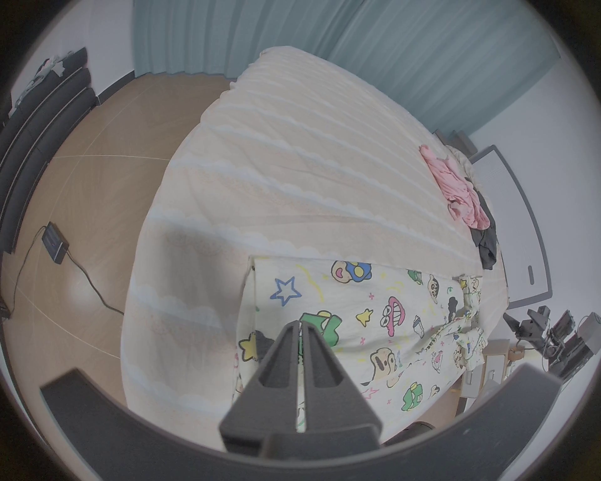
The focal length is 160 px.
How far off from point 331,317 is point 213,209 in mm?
155

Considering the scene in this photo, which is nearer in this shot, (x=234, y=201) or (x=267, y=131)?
(x=234, y=201)

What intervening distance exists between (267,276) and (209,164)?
0.148 meters

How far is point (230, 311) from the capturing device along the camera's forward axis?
12.5 cm

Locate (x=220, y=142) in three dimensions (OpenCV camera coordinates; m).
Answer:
(-0.104, -0.129, 0.182)

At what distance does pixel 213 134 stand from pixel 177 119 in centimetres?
91.3

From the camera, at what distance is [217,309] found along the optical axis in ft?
0.397

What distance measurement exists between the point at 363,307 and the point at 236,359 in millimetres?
133

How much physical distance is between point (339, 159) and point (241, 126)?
0.164 metres

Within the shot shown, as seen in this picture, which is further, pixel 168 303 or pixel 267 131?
pixel 267 131

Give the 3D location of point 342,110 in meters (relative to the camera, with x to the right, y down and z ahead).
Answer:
(0.111, -0.338, 0.343)

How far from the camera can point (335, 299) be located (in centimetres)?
15.3

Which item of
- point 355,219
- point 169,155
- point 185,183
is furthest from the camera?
point 169,155

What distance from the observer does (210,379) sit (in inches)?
3.82

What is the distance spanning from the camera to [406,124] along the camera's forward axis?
1.937ft

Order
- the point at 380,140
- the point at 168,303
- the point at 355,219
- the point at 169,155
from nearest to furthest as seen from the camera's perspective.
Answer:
the point at 168,303, the point at 355,219, the point at 380,140, the point at 169,155

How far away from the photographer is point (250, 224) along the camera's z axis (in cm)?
15.9

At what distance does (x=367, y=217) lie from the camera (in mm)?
226

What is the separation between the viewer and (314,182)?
0.212 meters

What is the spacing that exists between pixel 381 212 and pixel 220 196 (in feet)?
0.759

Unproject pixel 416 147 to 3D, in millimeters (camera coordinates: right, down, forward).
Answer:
(457, -365, 491)

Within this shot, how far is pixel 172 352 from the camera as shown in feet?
0.308

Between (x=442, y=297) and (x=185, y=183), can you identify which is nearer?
(x=185, y=183)
